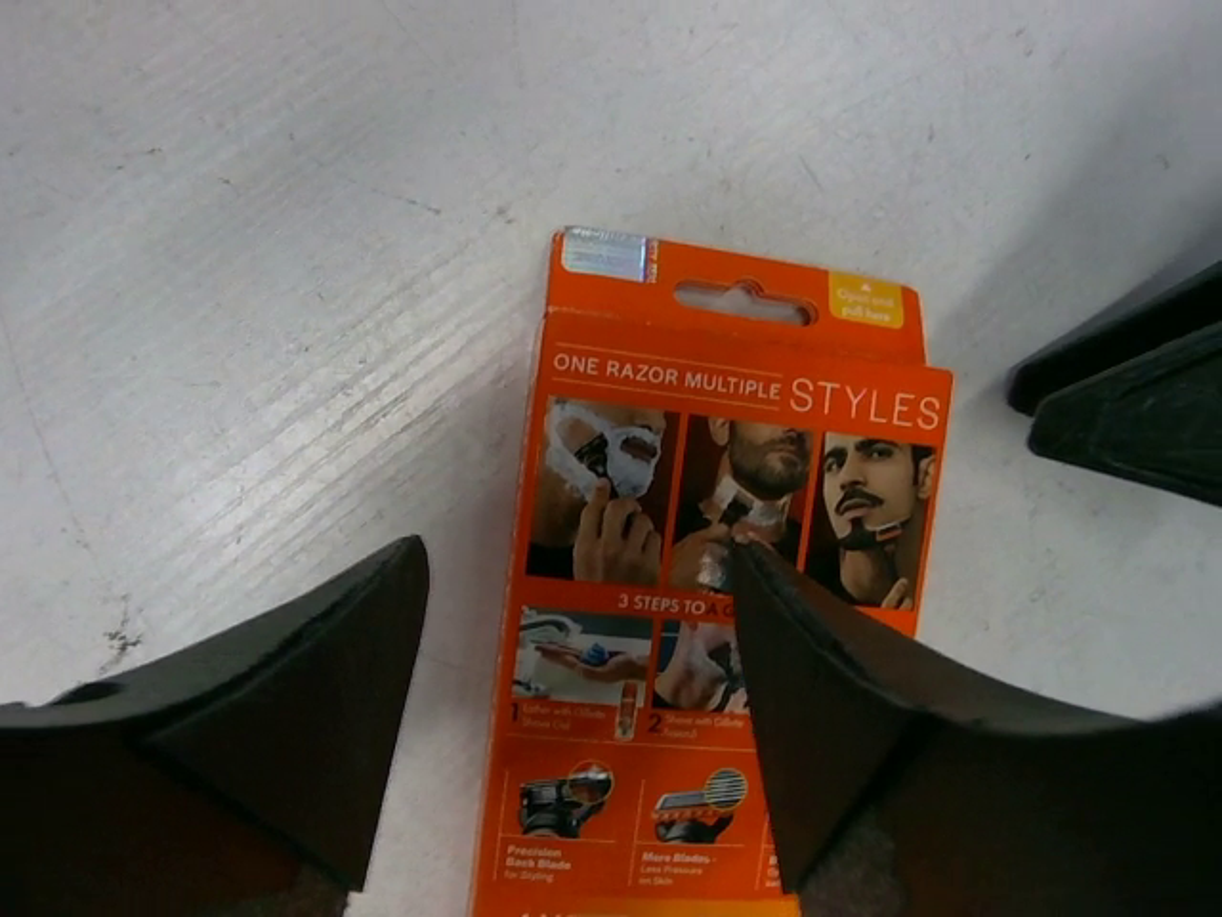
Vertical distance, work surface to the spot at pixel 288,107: 0 cm.
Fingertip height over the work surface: 4 cm.
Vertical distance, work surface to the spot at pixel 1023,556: 0 cm.
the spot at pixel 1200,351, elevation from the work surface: 6 cm.
